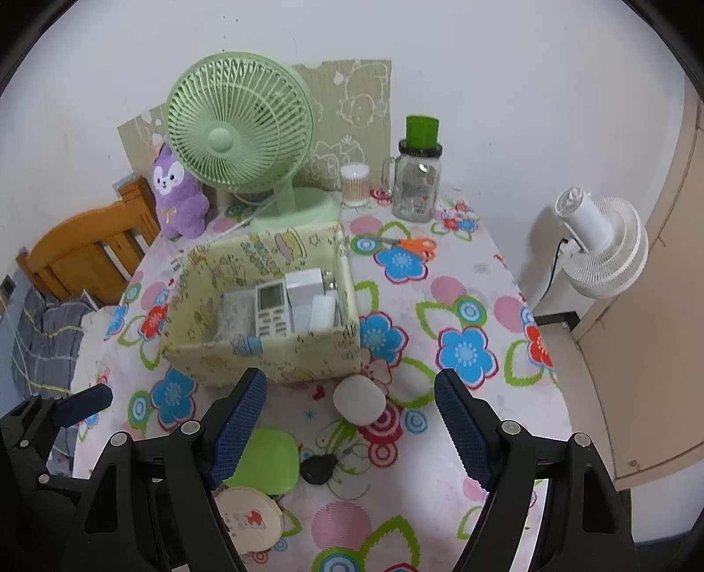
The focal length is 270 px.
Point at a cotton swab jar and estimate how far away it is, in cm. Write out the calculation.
Location: (354, 185)
Opposite edges: (340, 184), (369, 184)
Size in pixels = 369 - 340 = 29 px
Actual size ≈ 5.4 cm
Distance from the camera = focal length × actual size / size in pixels = 270 × 5.4 / 29 = 50.3 cm
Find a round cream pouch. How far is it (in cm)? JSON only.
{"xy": [246, 517], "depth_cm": 18.6}
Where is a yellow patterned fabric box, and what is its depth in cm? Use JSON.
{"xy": [281, 357], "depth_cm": 23.5}
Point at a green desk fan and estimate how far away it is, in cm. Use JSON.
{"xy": [240, 134], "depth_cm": 25.4}
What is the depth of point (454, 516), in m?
0.19
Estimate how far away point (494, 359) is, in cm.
29.4
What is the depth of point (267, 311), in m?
0.32
